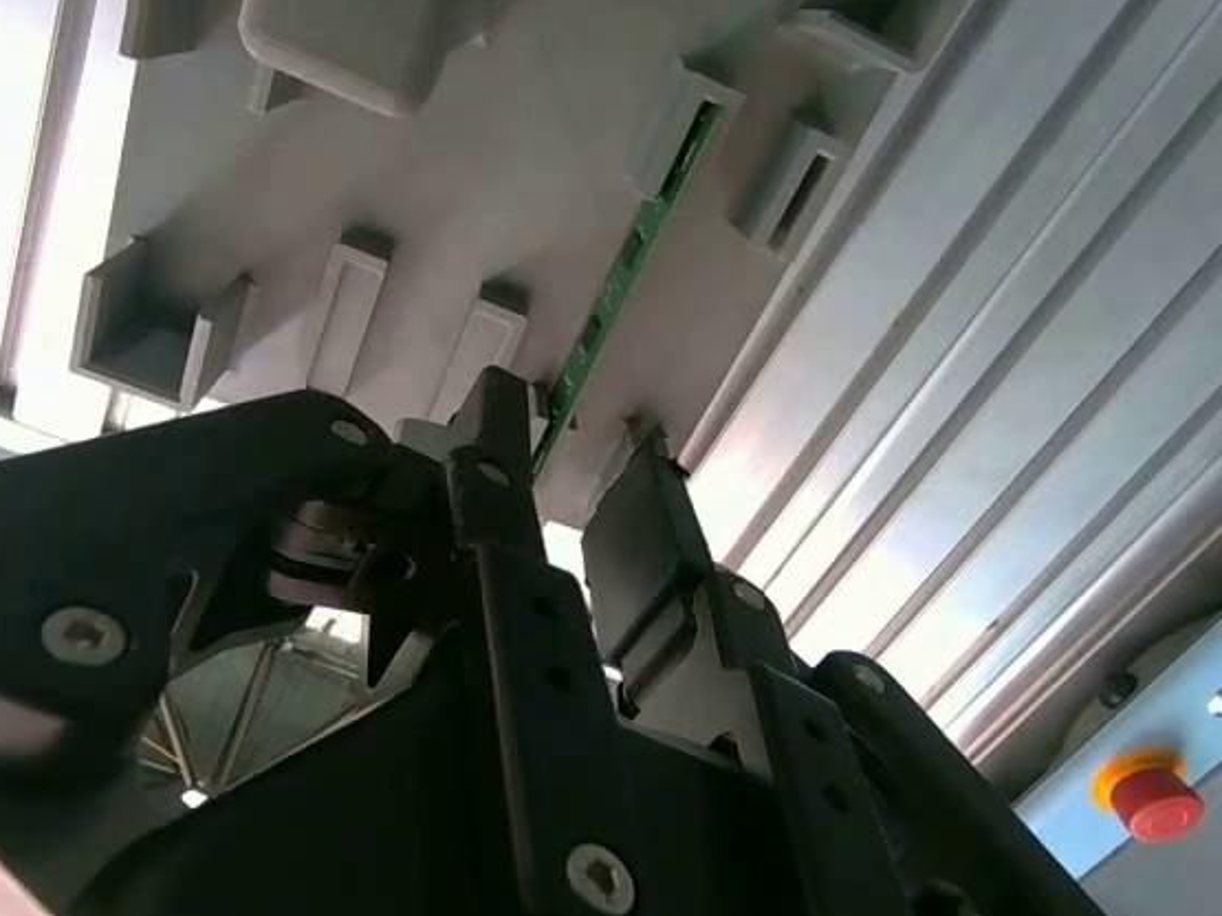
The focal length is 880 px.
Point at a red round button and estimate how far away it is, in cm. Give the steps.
Position in the image: (1150, 800)
Opposite edges: (1129, 832), (1180, 780)
Apparent size = √((1180 - 1129)² + (832 - 780)²) = 73 px
Physical size ≈ 2.8 cm
Distance from the camera = focal length · physical size / apparent size = 880 · 2.8 / 73 = 33.8 cm
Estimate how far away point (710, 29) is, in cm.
24.6
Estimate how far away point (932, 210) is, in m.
0.276
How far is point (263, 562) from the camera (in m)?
0.105
